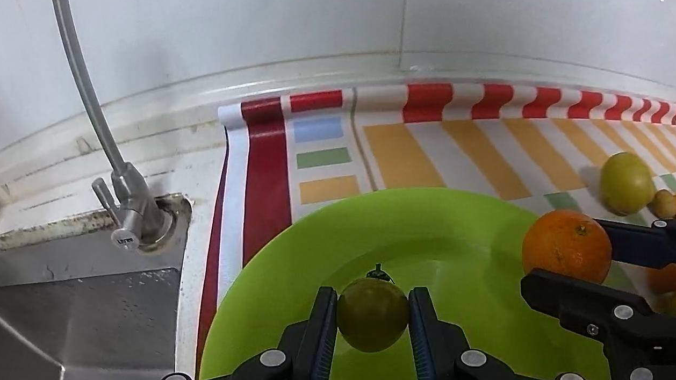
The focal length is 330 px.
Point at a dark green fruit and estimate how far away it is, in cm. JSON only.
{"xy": [371, 307], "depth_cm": 10.9}
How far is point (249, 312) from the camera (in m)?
0.14
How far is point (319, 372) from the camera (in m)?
0.08
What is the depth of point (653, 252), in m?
0.11
